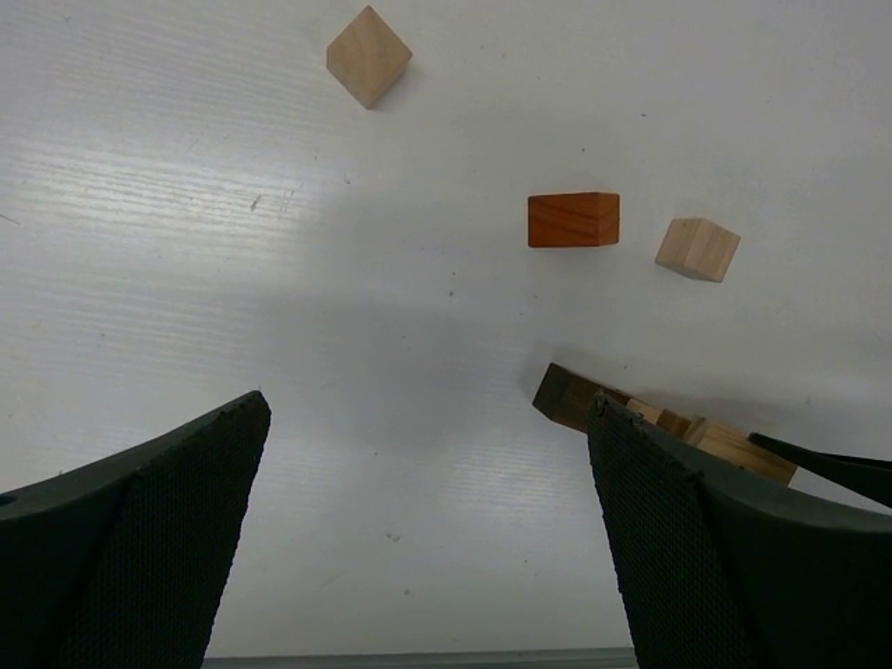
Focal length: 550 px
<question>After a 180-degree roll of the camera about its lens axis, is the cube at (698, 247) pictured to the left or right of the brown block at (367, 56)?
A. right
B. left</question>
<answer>B</answer>
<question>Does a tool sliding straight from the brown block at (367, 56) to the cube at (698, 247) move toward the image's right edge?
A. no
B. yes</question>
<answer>B</answer>
